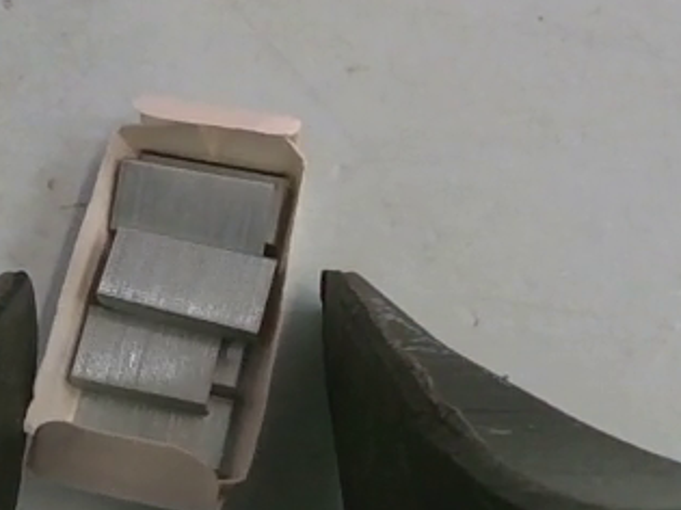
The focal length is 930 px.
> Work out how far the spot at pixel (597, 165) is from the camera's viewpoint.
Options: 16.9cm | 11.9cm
16.9cm
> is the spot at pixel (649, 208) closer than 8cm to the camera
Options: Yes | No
No
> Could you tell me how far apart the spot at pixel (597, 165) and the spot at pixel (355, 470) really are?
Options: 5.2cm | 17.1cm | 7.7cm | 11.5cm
7.7cm
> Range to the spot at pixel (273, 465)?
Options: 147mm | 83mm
147mm
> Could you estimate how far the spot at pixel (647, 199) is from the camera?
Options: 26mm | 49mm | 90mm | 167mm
167mm
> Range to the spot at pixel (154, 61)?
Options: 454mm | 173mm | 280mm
173mm
